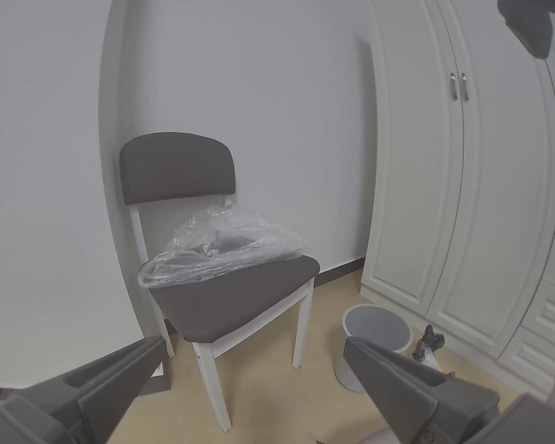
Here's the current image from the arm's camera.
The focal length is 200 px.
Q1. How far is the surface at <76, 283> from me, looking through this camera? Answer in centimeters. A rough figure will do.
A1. 30 cm.

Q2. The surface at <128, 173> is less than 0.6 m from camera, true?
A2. Yes.

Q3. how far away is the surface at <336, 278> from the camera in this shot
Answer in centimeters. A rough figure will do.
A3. 128 cm.

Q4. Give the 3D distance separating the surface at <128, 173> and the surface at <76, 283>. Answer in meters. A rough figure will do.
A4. 0.31 m.

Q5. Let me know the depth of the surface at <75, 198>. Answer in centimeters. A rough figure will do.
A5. 28 cm.

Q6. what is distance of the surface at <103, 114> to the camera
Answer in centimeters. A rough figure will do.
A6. 31 cm.

